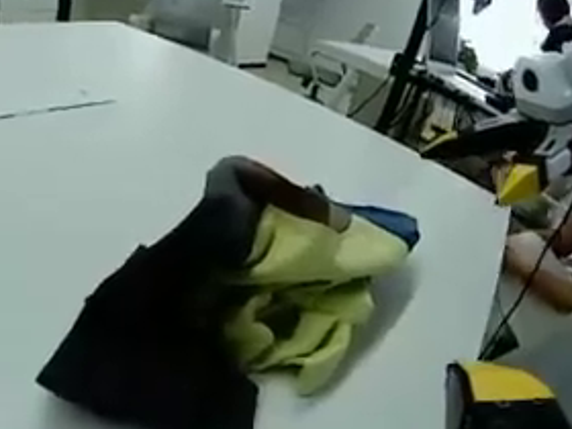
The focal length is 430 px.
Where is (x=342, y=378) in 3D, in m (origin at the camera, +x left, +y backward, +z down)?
(-0.042, -0.282, 0.113)

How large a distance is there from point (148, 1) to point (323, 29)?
9.029 ft

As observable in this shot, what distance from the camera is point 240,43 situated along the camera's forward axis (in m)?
4.283

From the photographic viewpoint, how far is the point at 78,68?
0.674 metres

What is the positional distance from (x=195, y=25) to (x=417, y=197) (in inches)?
101.65

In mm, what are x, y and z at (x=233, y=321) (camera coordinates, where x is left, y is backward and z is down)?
(29, -244, 62)

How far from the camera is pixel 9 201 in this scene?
31.6 centimetres

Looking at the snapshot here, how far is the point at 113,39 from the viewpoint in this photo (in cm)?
93.5

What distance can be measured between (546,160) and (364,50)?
246.9 cm

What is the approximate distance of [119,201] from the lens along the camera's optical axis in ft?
1.224

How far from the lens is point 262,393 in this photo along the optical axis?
25.1cm

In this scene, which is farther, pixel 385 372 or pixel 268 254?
pixel 385 372

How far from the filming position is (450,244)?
0.517 metres

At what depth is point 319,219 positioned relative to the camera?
0.278 m

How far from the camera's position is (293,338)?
0.277 m

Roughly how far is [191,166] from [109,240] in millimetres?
174

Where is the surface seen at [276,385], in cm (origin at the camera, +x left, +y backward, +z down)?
(0.3, -26.1, 10.9)

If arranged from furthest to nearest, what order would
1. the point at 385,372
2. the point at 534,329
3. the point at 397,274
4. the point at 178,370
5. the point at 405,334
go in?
the point at 534,329 → the point at 397,274 → the point at 405,334 → the point at 385,372 → the point at 178,370

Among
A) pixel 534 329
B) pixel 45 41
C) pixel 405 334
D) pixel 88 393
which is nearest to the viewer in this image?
pixel 88 393

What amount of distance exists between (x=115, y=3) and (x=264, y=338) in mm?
2991

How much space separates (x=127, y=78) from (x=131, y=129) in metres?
0.233

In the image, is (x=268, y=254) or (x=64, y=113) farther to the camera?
(x=64, y=113)

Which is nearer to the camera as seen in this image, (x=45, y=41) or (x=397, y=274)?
(x=397, y=274)
